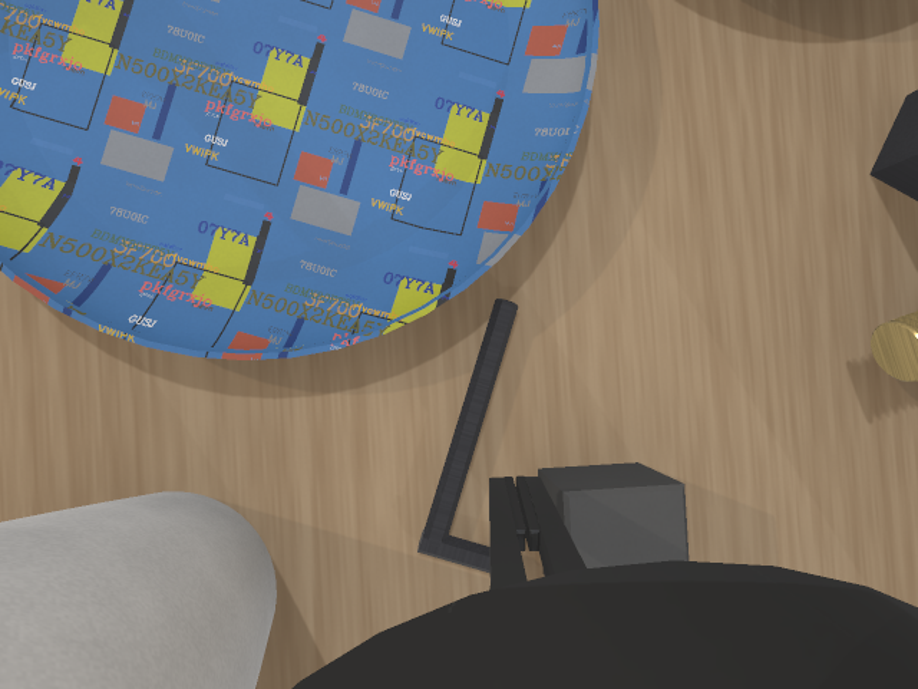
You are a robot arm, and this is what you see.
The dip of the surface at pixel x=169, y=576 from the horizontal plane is 82 deg.
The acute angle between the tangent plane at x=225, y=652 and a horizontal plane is 82 deg.
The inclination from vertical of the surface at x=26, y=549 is 7 deg.
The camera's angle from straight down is 4 deg.
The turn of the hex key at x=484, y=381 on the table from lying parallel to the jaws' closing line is 72 deg.
